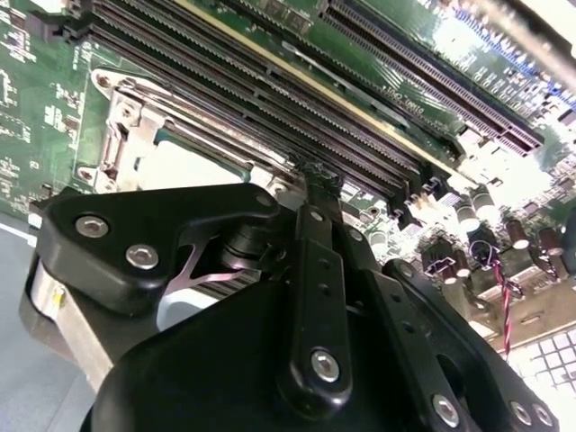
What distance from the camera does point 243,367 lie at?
0.063 meters

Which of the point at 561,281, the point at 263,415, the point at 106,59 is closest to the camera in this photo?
the point at 263,415

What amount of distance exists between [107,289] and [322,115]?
0.096 metres

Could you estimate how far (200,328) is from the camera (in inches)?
2.61

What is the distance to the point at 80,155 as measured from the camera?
0.167 meters

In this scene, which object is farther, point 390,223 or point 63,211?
point 390,223

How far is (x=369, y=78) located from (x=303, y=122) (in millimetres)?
29

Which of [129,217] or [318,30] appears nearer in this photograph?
[129,217]

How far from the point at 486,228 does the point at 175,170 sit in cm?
14.3

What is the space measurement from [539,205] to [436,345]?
0.312 ft

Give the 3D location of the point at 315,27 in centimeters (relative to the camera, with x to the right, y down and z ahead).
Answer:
(0.9, -6.1, 11.5)

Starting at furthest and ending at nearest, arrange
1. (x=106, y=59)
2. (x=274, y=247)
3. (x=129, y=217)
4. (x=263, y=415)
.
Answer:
(x=106, y=59) > (x=274, y=247) > (x=129, y=217) > (x=263, y=415)

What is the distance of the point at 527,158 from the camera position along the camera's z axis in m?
0.137

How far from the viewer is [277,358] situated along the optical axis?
0.219 ft

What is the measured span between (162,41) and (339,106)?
0.216 feet

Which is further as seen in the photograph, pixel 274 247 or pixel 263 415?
pixel 274 247

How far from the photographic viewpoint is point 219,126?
0.470ft

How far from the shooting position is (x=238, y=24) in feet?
0.349

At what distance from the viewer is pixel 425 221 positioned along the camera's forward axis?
145 mm

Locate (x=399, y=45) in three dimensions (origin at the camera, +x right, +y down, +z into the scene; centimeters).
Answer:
(3.4, -5.0, 10.6)

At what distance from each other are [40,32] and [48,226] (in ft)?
0.252

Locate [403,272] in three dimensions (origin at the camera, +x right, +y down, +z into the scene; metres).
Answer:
(0.038, 0.019, 0.115)

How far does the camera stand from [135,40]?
123 millimetres
